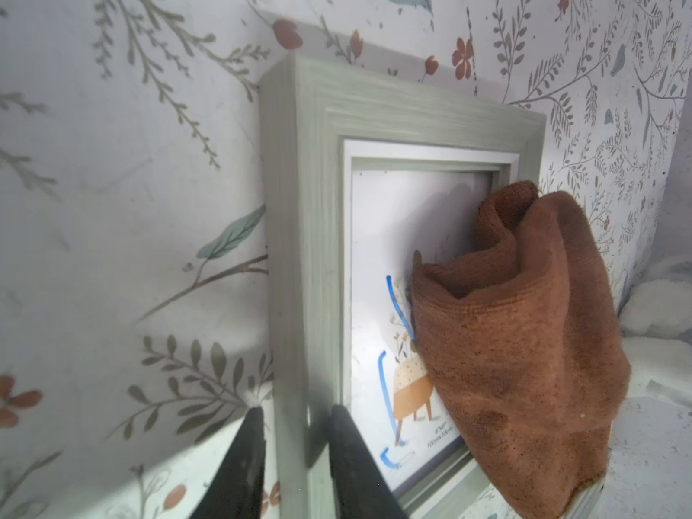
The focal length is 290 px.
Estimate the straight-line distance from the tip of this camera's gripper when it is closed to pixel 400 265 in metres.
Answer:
0.07

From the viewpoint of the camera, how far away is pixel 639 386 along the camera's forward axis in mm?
432

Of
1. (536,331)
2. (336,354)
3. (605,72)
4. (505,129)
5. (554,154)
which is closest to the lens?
(336,354)

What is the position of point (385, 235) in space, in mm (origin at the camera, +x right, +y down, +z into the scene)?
(14, -9, 120)

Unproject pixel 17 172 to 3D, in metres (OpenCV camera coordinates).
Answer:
(-0.070, -0.018, 0.052)

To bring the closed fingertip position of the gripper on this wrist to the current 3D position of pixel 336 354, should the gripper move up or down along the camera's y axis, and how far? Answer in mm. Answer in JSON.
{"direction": "up", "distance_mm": 21}

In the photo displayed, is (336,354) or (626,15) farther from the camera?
(626,15)

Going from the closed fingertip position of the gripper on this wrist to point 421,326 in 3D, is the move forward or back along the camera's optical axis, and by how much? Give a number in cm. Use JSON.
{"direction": "forward", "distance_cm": 3.8}

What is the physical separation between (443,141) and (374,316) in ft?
0.23

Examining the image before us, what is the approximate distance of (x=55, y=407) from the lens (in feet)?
0.20

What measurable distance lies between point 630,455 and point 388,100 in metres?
0.75

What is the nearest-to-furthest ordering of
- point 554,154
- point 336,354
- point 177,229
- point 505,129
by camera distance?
point 177,229, point 336,354, point 505,129, point 554,154

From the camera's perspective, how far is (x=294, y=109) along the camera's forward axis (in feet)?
0.25

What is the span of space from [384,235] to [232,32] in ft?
0.26

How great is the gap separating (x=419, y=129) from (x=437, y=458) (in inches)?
6.20

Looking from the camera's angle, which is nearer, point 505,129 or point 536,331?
point 536,331

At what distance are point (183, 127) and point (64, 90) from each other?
0.081 ft

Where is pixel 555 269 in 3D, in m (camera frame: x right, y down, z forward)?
(0.075, 0.003, 0.119)

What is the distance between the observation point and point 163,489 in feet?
0.26

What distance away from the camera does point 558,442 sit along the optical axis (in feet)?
0.55

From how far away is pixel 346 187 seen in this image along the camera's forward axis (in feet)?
0.30

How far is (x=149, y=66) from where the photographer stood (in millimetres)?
62

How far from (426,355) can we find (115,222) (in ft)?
0.42

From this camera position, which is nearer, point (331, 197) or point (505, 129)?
point (331, 197)

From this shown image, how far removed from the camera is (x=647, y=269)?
0.44 meters

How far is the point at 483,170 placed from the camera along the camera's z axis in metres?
0.15

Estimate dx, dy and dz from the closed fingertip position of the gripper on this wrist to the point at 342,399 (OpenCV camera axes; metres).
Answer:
(0.012, -0.006, 0.003)
